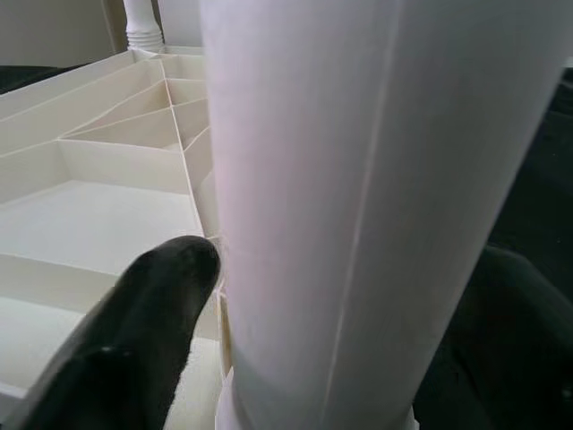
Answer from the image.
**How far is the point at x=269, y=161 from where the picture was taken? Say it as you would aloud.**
Fifty millimetres.

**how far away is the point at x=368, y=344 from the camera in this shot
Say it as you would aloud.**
Fifty-seven millimetres.

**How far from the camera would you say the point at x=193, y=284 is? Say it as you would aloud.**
Seventy-seven millimetres.

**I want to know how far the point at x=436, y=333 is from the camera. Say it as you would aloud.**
Sixty-three millimetres.

